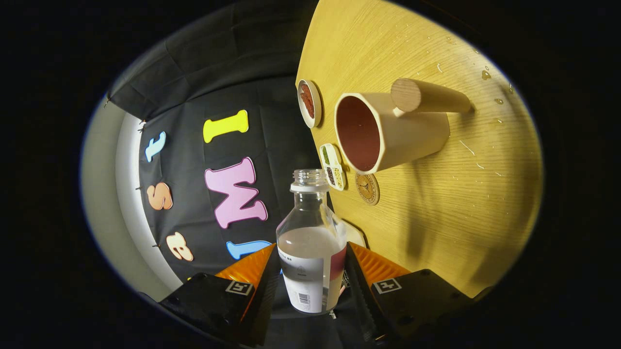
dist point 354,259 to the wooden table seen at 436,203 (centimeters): 13.5
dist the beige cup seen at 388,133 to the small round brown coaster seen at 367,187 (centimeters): 26.6
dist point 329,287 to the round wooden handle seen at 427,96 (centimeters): 16.8
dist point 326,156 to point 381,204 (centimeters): 30.4
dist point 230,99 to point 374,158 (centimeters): 99.1
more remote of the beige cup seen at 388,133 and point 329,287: point 329,287
